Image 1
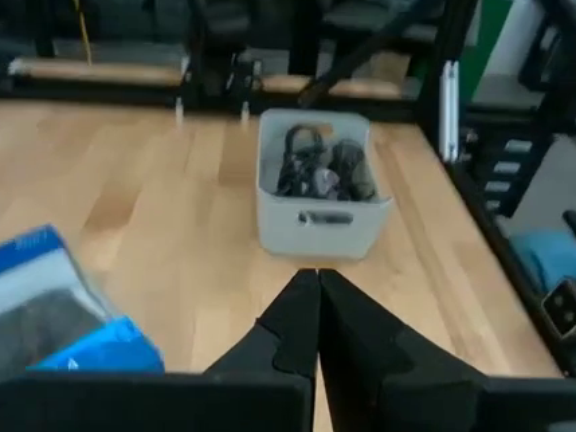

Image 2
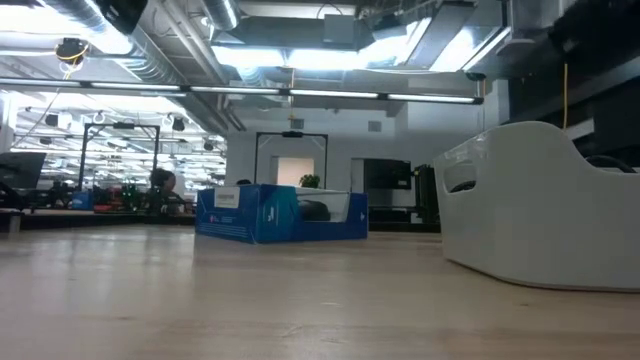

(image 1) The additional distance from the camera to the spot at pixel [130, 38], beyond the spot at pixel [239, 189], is 278.1 centimetres.
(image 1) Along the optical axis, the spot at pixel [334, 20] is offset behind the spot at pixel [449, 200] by 42.4 centimetres.
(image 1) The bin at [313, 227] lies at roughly 43.8 centimetres from the camera.
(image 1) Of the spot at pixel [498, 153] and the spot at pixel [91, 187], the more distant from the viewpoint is the spot at pixel [498, 153].
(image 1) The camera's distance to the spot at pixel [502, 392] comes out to 3.5 centimetres.
